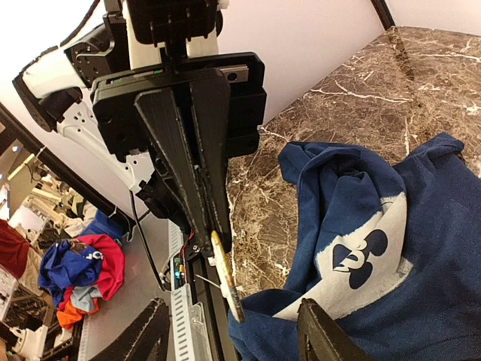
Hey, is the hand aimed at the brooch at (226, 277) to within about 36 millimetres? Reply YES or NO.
YES
